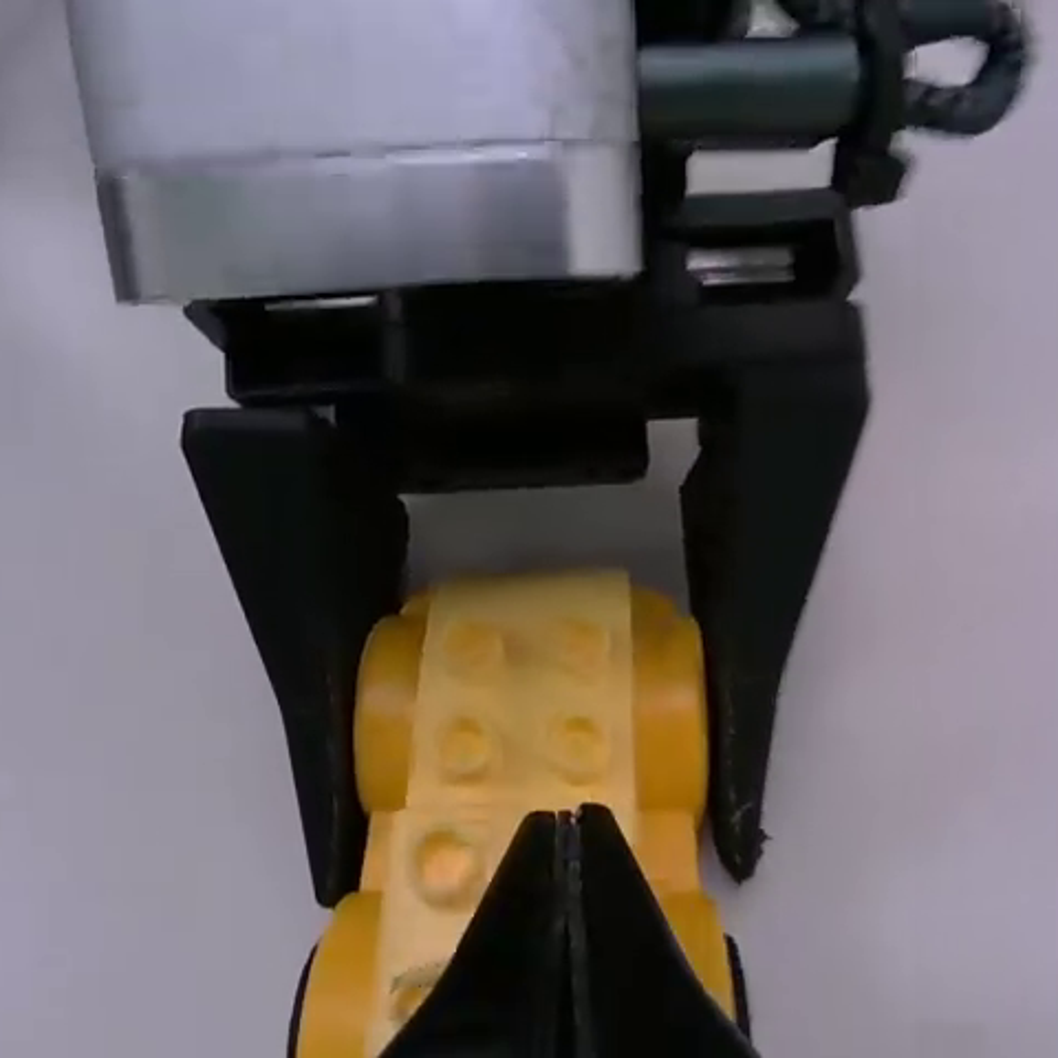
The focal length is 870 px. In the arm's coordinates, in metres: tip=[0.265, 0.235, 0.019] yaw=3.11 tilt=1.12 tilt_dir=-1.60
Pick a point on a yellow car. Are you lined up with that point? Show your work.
Yellow car: at (521, 730)
Where the gripper would land if it went straight down: (577, 974)
Gap right in the image: about -0.008 m
Gap up in the image: about 0.025 m
Image right, in the arm's axes = (cos(yaw), sin(yaw)) = (cos(3.11), sin(3.11)) = (-1.000, 0.032)
Image up, in the arm's axes = (-sin(yaw), cos(yaw)) = (-0.032, -1.000)
Move = gap right * image right + gap up * image up = -0.008 * (-1.000, 0.032) + 0.025 * (-0.032, -1.000) = (0.007, -0.025) m
Goal = tip + move = (0.265, 0.235) + (0.007, -0.025) = (0.272, 0.210) m
Length of the move = sqrt(0.007^2 + (-0.025)^2) = 0.026 m
Lined up (within 0.02 m)? 0.026 >= 0.02, so no
